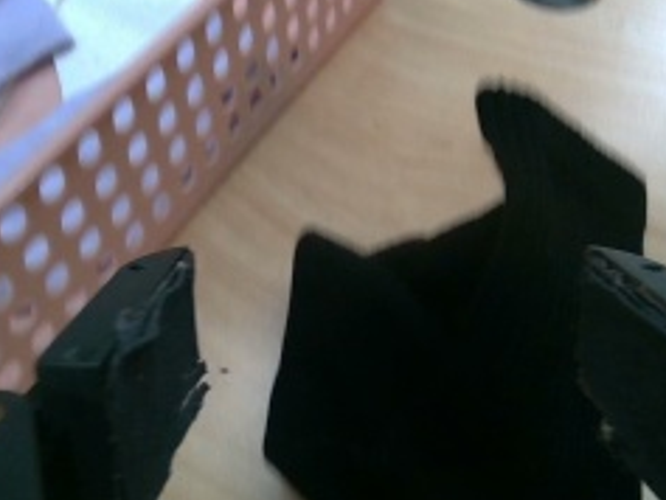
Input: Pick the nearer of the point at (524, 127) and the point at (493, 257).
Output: point at (493, 257)
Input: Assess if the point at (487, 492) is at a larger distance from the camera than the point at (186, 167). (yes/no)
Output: no
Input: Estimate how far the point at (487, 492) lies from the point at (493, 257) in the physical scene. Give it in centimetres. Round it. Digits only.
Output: 8
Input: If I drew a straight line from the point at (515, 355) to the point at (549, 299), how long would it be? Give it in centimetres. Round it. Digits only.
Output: 2
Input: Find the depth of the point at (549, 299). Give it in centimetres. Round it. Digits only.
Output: 19
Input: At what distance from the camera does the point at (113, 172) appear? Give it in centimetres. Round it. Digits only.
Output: 19
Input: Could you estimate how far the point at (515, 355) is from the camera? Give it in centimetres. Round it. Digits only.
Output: 19
